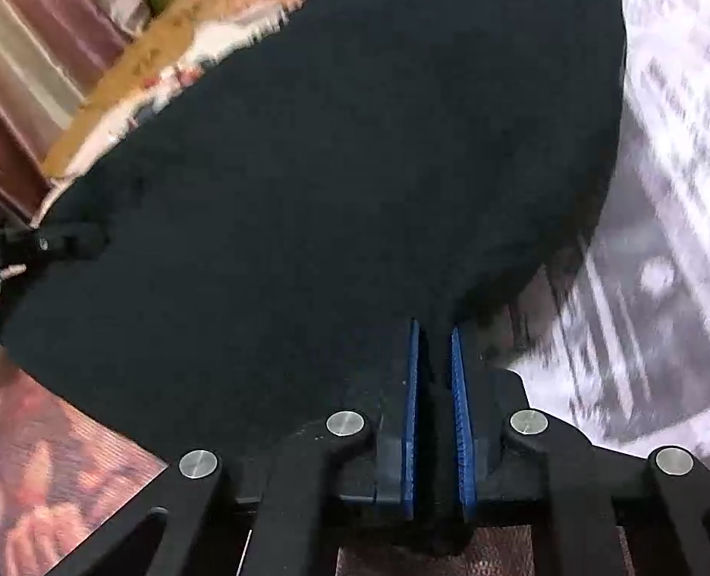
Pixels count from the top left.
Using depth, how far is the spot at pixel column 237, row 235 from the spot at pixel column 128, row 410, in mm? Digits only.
86
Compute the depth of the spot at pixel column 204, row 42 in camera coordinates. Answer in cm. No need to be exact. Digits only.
54
